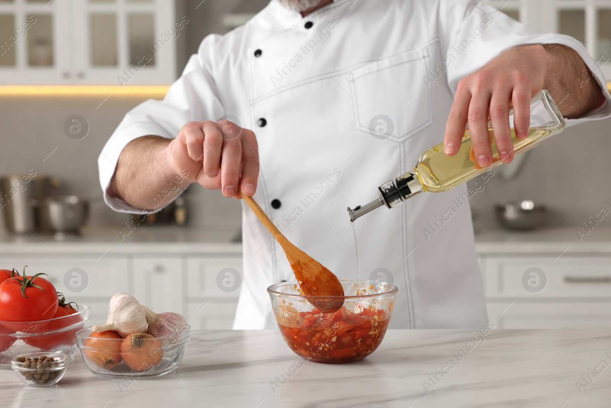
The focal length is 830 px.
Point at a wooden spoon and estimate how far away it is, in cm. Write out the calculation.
Location: (304, 267)
Endpoints: (238, 189), (338, 309)
Apparent size = sqrt((338 - 238)**2 + (309 - 189)**2) = 156 px
True size ~ 20.6 cm
Distance = focal length * true size / apparent size = 830 * 20.6 / 156 = 109.6 cm
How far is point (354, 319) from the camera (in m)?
1.030
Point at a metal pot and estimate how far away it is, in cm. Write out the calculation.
Location: (521, 215)
Endpoints: (496, 214), (547, 216)
Apparent size = sqrt((547 - 496)**2 + (216 - 214)**2) = 51 px
True size ~ 16.1 cm
Distance = focal length * true size / apparent size = 830 * 16.1 / 51 = 262.0 cm
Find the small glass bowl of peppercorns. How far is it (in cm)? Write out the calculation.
Location: (41, 368)
Endpoints: (13, 369), (69, 364)
Apparent size = sqrt((69 - 13)**2 + (369 - 364)**2) = 56 px
True size ~ 6.7 cm
Distance = focal length * true size / apparent size = 830 * 6.7 / 56 = 99.3 cm
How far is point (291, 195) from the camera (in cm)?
151.2
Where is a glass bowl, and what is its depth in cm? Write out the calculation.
Location: (336, 325)
Endpoints: (277, 322), (390, 318)
Apparent size = sqrt((390 - 277)**2 + (322 - 318)**2) = 113 px
True size ~ 14.1 cm
Distance = focal length * true size / apparent size = 830 * 14.1 / 113 = 103.6 cm
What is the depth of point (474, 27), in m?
1.431
